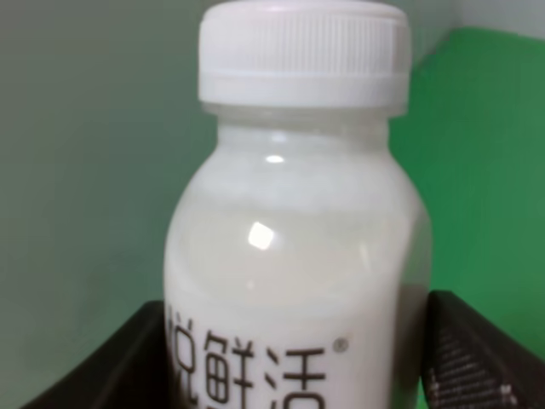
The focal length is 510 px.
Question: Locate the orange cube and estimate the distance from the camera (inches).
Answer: No orange cube in view, so I can't say.

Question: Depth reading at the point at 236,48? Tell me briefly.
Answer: Maybe 3.5 in.

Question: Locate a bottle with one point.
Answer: 298,256

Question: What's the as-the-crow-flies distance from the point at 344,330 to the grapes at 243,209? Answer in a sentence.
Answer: I don't see the grapes anywhere in the frame.

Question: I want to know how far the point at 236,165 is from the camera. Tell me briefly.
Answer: 3.8 in or so.

